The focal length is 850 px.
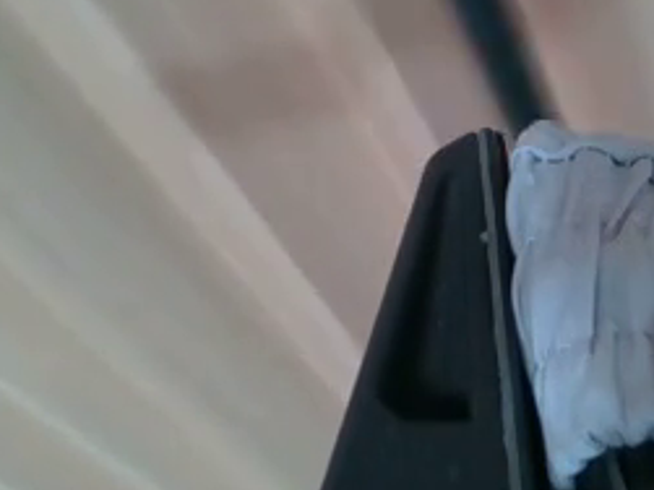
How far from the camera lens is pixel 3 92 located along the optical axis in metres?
0.632

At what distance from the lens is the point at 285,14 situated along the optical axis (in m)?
0.576

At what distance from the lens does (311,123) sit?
64.4cm

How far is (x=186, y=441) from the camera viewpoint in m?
0.994

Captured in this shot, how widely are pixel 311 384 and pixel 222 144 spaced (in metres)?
0.333

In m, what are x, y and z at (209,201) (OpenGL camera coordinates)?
(-0.092, 0.036, -0.718)

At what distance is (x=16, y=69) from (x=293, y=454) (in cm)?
56.7

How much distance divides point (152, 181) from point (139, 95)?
0.081 m

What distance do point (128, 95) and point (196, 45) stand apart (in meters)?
0.076

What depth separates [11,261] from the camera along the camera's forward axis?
30.25 inches

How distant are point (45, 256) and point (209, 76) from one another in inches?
9.81

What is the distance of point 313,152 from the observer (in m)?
0.668

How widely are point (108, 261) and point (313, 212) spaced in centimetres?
18.9

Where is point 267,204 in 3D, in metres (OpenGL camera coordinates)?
(-0.045, 0.034, -0.709)

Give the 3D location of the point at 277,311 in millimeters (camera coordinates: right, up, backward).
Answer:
(-42, -62, -815)

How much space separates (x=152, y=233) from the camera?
29.15 inches

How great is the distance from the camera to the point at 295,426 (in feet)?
3.173

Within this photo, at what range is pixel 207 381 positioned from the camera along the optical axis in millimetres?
900
